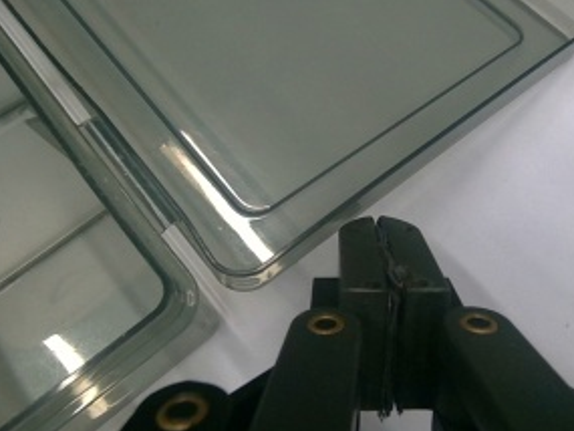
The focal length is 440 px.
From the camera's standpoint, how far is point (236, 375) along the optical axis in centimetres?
11.0

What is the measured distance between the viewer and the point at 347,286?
0.078 m

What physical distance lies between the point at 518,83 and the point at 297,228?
8.0 centimetres

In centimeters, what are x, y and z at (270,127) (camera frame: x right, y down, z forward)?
(-0.4, -2.5, 12.9)

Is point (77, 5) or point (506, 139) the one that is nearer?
point (506, 139)

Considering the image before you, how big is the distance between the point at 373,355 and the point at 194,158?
7.6 cm

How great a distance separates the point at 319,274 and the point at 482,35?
9.4 cm

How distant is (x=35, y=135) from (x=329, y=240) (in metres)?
0.093

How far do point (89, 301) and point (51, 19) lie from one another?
9.3cm

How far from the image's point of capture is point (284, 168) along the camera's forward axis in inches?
4.89

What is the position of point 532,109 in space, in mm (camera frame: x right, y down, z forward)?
(74, -32, 124)

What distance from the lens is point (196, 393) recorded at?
62 millimetres

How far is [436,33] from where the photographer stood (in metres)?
0.137

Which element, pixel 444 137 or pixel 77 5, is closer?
pixel 444 137

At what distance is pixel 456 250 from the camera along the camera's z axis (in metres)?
0.112

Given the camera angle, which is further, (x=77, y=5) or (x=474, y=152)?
(x=77, y=5)

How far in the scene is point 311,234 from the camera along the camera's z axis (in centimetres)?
11.7

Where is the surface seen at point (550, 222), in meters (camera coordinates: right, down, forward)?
(0.071, 0.002, 0.111)

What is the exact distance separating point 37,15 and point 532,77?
0.514 ft

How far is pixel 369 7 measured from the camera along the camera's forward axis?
14.4 cm

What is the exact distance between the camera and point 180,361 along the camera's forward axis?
0.113 meters
